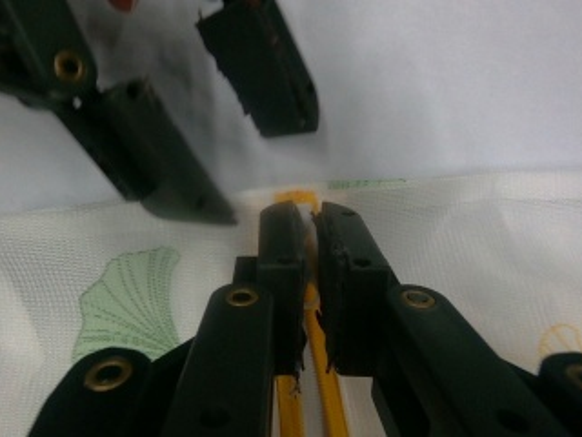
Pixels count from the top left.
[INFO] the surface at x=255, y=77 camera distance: 12.0 cm.
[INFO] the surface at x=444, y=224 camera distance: 13.5 cm.
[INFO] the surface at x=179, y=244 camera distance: 12.6 cm.
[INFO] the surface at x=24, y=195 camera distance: 12.6 cm.
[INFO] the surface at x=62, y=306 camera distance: 11.7 cm.
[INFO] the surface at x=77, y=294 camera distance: 11.9 cm.
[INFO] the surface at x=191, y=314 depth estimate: 12.0 cm.
